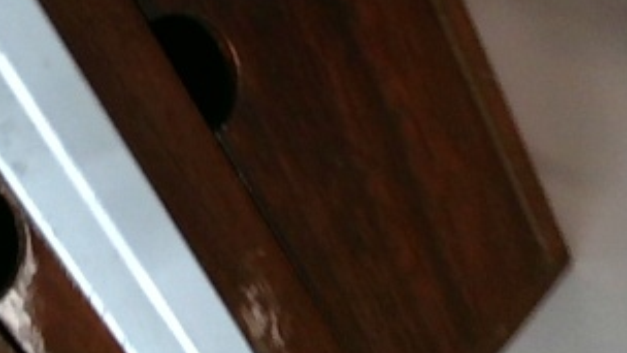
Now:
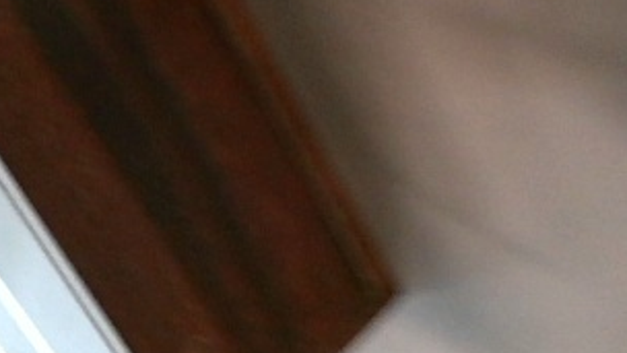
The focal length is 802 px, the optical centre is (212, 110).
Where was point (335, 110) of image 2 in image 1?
[537, 34]
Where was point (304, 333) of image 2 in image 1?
[479, 310]
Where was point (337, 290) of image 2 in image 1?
[512, 257]
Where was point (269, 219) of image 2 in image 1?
[444, 172]
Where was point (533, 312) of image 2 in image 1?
out of view
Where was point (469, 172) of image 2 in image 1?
out of view
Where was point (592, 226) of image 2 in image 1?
out of view
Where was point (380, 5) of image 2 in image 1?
out of view
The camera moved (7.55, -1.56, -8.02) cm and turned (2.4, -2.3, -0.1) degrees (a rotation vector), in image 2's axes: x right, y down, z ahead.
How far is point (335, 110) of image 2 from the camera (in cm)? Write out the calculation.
Match in image 1: (537, 34)
Lens distortion: small
Without the rotation = (537, 34) rotated by (-2.4, 2.3, 0.1) degrees = (574, 67)
Parallax in x = 574 - 335 = 239 px
Pixels from centre = 574 - 212 = 362 px
Depth = (focal length * move right - pixels from centre * move ahead) / parallax = (802 * 7.55 - 362 * (-8.02)) / 239 = (6055.1 - (-2903.24)) / 239 = 8958.34 / 239 = 37.5 cm
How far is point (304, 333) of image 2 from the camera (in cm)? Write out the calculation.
Match in image 1: (479, 310)
Lens distortion: small
Without the rotation = (479, 310) rotated by (-2.4, 2.3, 0.1) degrees = (518, 350)
Parallax in x = 518 - 304 = 214 px
Pixels from centre = 518 - 212 = 306 px
Depth = (focal length * move right - pixels from centre * move ahead) / parallax = (802 * 7.55 - 306 * (-8.02)) / 214 = (6055.1 - (-2454.12)) / 214 = 8509.22 / 214 = 39.8 cm
